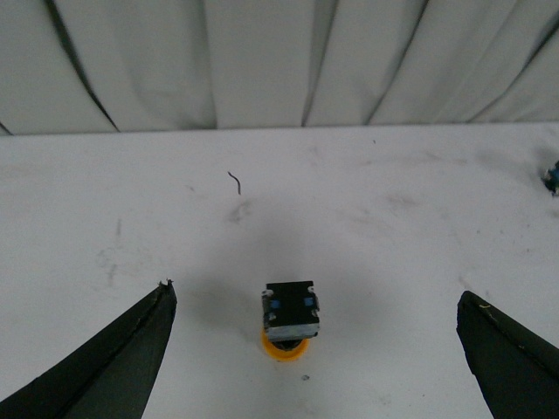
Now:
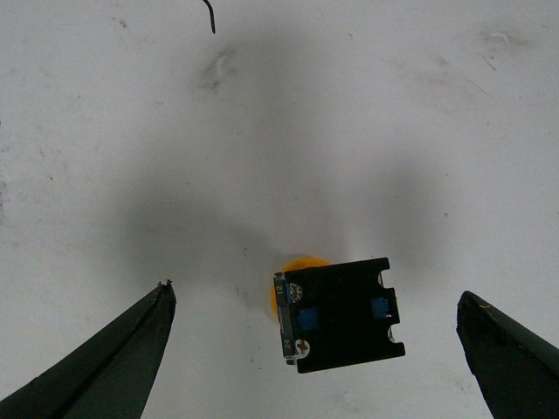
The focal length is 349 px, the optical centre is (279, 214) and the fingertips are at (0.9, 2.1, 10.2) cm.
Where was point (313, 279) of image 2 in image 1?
[278, 287]
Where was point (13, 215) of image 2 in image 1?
[117, 282]
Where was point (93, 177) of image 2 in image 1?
[164, 264]
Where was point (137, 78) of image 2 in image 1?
[195, 215]
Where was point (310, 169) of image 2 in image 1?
[289, 264]
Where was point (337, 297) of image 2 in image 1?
[288, 295]
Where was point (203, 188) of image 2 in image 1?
[227, 273]
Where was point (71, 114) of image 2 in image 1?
[157, 231]
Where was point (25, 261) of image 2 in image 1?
[119, 308]
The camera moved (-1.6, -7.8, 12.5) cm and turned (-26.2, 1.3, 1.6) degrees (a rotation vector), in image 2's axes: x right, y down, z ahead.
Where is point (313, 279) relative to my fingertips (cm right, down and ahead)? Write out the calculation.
In image 1: (278, 287)
Lens distortion: small
With the camera's turn undone = (278, 287) rotated by (26.2, -1.3, -1.6) degrees = (270, 125)
Parallax in y = 125 - 279 = -154 px
Pixels from centre = 125 - 214 = -89 px
Depth = (focal length * move down - pixels from centre * move ahead) / parallax = (349 * (-7.8) - (-89) * 12.5) / (-154) = (-2722.2 - (-1112.5)) / (-154) = -1609.7 / (-154) = 10.5 cm
Right of the camera = (x - centre x) * depth / focal length = (313 - 279) * 10.5 / 349 = 1.0 cm
Down from the camera = (y - centre y) * depth / focal length = (279 - 214) * 10.5 / 349 = 2.0 cm
Offset = (right, down, depth) - fingertips = (1.0, 2.0, 10.5) - (0.9, 2.1, 10.2) = (0.1, -0.1, 0.3) cm
Between the fingers? yes
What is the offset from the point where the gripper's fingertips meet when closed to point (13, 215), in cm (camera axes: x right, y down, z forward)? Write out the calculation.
In image 1: (117, 282)
Lens distortion: small
With the camera's turn undone = (117, 282) rotated by (26.2, -1.3, -1.6) degrees = (105, 124)
Parallax in x = 105 - 13 = 92 px
Pixels from centre = 105 - 279 = -174 px
Depth = (focal length * move right - pixels from centre * move ahead) / parallax = (349 * (-1.6) - (-174) * 12.5) / 92 = (-558.4 - (-2175)) / 92 = 1616.6 / 92 = 17.6 cm
Right of the camera ≈ -13.6 cm
Down from the camera ≈ 0.0 cm
Offset = (right, down, depth) - fingertips = (-13.6, 0.0, 17.6) - (0.9, 2.1, 10.2) = (-14.5, -2.1, 7.4) cm
Between the fingers? no
